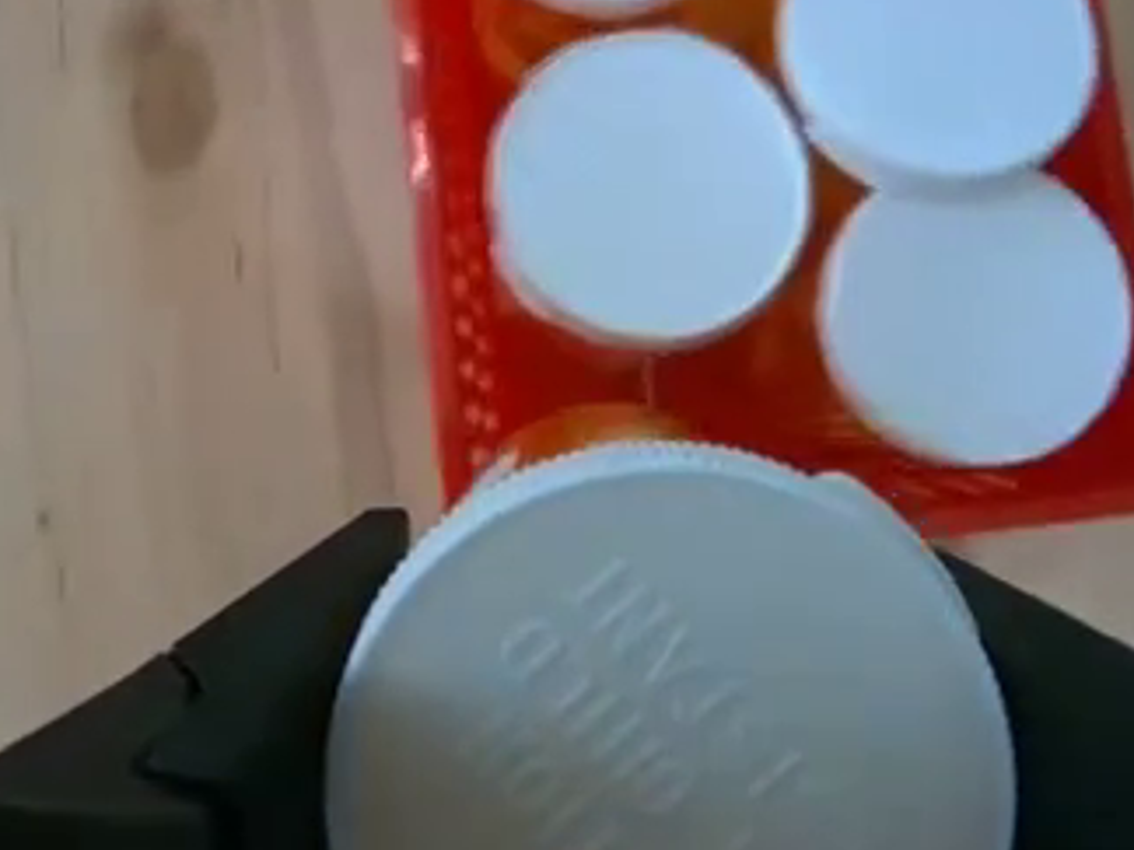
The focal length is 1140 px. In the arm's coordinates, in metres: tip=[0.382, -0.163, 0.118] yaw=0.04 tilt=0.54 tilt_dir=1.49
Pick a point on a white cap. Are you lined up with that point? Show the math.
White cap: at (673, 792)
Where the gripper would land: (641, 578)
Gap right in the picture ≈ -0.004 m
Gap up in the picture ≈ -0.014 m
Picture right, in the arm's axes = (cos(yaw), sin(yaw)) = (cos(0.04), sin(0.04)) = (0.999, 0.040)
Picture up, in the arm's axes = (-sin(yaw), cos(yaw)) = (-0.040, 0.999)
Move = gap right × picture right + gap up × picture up = -0.004 × (0.999, 0.040) + (-0.014) × (-0.040, 0.999) = (-0.003, -0.014) m
Target = tip + move = (0.382, -0.163) + (-0.003, -0.014) = (0.379, -0.177) m
Length of the move = √((-0.003)² + (-0.014)²) = 0.014 m
Lined up (within 0.02 m)? 0.014 < 0.02, so yes
